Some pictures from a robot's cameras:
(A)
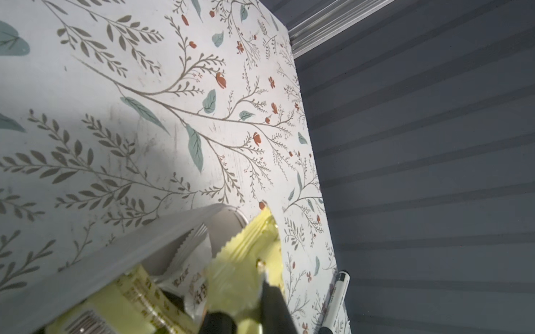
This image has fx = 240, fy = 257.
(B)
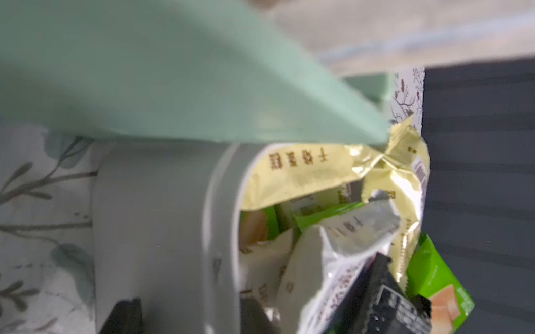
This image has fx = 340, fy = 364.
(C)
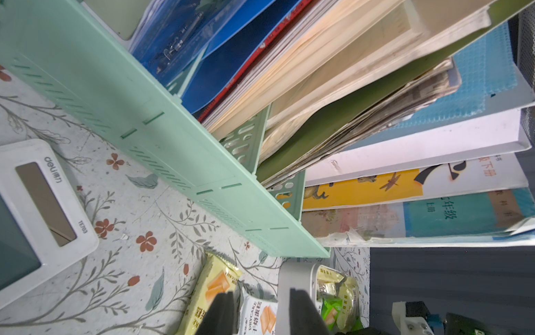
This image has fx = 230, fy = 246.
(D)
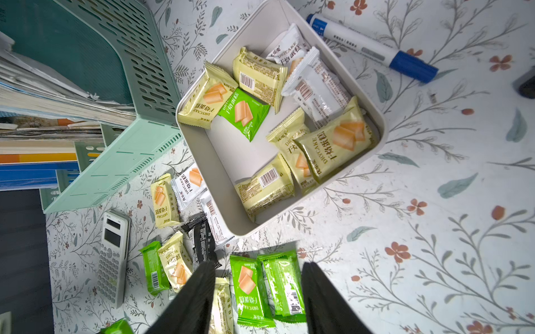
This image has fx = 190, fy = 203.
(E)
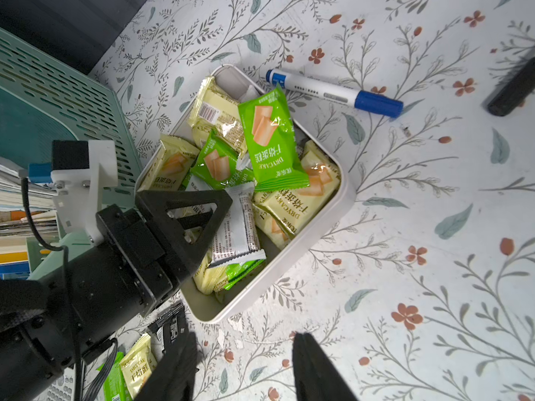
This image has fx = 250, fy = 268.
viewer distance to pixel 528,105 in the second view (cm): 56.3
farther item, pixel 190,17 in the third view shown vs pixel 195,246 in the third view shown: pixel 195,246 in the third view shown
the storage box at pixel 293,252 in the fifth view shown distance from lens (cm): 21.9
